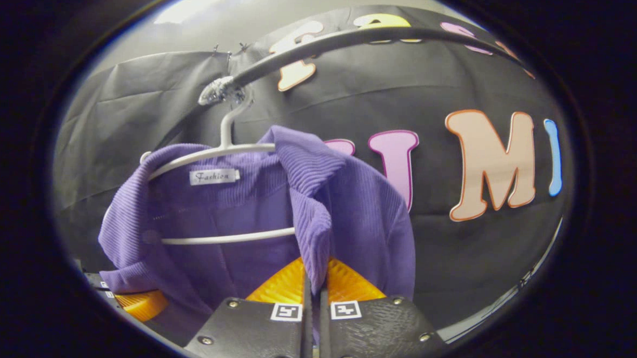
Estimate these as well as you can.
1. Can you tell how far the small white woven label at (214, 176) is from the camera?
156 mm.
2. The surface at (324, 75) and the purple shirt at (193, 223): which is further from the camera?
The surface at (324, 75).
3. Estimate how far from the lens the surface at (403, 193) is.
391 mm.
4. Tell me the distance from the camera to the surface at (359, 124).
416 mm.
